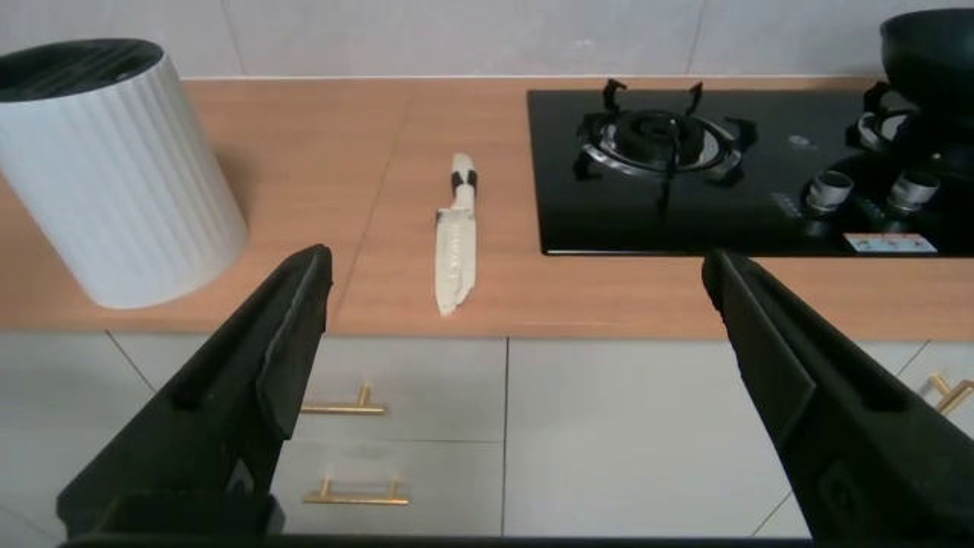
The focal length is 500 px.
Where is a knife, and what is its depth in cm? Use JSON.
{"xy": [455, 250], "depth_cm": 50.2}
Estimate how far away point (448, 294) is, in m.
0.46
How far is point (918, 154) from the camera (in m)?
0.66
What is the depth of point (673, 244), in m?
0.53
